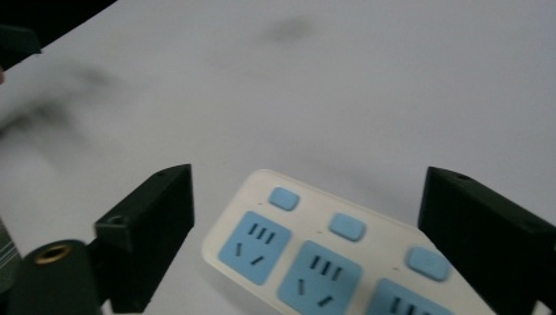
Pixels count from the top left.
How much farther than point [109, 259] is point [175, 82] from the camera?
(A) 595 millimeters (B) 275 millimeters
B
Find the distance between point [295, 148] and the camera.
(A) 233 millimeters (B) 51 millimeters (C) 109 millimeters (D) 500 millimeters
A
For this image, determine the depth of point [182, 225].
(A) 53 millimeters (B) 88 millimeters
B
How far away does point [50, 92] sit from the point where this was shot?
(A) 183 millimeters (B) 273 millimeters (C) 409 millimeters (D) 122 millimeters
C
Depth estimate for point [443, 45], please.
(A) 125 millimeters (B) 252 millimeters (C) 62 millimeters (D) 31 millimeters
B
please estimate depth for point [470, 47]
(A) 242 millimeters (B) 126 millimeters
A
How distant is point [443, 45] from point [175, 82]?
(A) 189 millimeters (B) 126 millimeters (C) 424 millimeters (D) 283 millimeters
D
